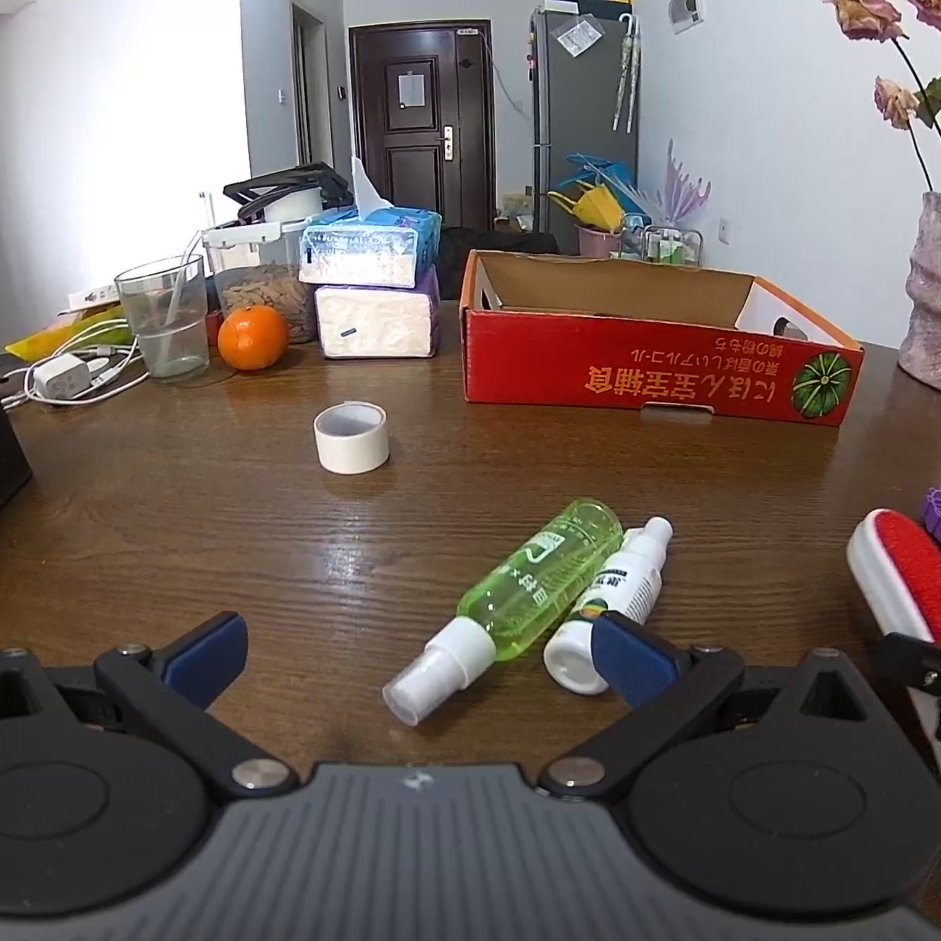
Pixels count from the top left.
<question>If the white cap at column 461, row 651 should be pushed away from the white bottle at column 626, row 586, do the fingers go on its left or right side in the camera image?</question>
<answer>right</answer>
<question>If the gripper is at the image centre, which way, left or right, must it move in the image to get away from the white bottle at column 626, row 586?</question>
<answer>left</answer>
